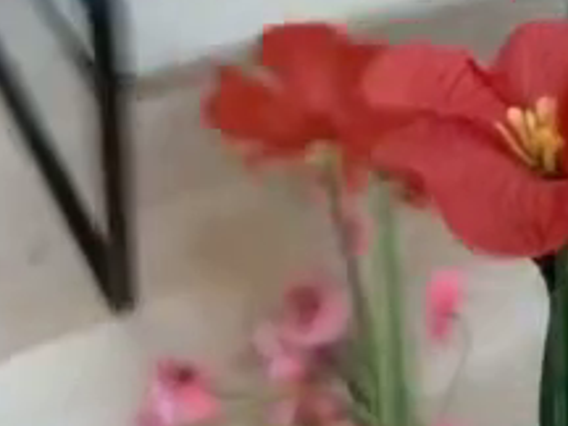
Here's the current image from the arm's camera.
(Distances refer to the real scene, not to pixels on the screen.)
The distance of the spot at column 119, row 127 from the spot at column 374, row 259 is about 177 millimetres.
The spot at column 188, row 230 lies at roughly 419 millimetres from the camera.
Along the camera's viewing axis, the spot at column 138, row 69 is 274 millimetres out.
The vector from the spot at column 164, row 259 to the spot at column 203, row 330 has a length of 39 millimetres.
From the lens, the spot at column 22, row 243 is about 404 millimetres away.
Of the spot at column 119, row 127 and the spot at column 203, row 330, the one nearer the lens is the spot at column 119, row 127.
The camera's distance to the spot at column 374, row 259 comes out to 421 millimetres.
